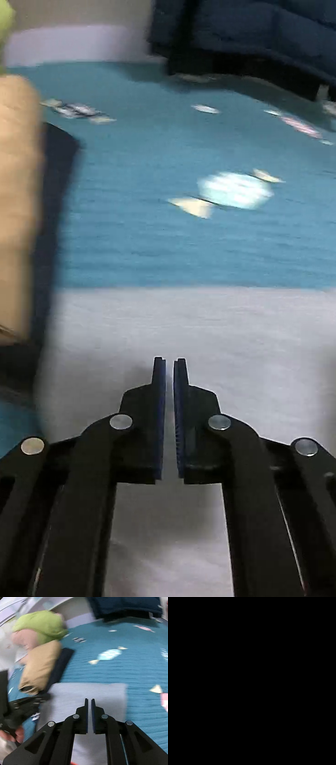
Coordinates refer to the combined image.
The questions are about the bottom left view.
What is the depth value of the tan folded garment @ [41, 664]?
[A] 13in
[B] 28in
A

Would the spot at pixel [37, 732] be more than 4in from the camera in this shot?
[A] No
[B] Yes
A

What's the camera's distance to the spot at pixel [110, 660]?
[A] 14in
[B] 27in
A

Camera distance of the grey folded garment @ [75, 692]?
[A] 10in
[B] 39in
[C] 20in
A

From the grey folded garment @ [75, 692], how far is the tan folded garment @ [41, 664]?
[A] 14in
[B] 22in
[C] 9in
[D] 5in
C

distance from camera to the spot at pixel [126, 669]?
[A] 18in
[B] 7in
[C] 12in
C

